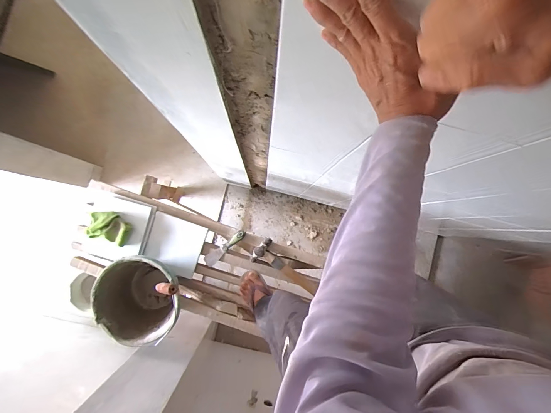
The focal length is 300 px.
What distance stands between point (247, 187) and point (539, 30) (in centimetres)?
184.5

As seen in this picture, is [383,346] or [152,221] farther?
[152,221]

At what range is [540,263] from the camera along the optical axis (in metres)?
1.937

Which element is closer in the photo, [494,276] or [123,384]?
[123,384]

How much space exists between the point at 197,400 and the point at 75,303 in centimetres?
95.5

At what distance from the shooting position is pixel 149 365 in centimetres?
82.8

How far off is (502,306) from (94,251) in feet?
8.223

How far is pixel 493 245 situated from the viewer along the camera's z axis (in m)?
2.018

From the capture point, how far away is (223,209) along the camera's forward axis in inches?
76.68

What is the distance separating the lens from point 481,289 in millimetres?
2058

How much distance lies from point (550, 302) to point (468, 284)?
506 millimetres

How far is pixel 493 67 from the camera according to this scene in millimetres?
163

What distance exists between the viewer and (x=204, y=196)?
1921mm

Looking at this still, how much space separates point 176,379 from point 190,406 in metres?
0.603

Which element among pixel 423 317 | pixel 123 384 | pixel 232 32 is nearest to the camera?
pixel 232 32

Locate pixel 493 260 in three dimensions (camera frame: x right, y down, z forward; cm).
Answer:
(149.1, 37.0, 204.2)

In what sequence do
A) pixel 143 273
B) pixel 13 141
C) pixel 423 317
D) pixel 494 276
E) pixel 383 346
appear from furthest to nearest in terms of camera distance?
pixel 494 276 → pixel 13 141 → pixel 143 273 → pixel 423 317 → pixel 383 346

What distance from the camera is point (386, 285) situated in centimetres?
23.7

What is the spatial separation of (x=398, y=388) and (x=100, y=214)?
1.066m

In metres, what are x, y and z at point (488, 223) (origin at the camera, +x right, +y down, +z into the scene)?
(0.864, 0.068, 1.211)

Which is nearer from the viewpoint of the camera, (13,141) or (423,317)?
(423,317)

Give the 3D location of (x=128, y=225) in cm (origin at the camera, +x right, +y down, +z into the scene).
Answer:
(-53.3, 6.9, 108.5)

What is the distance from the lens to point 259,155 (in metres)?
1.051
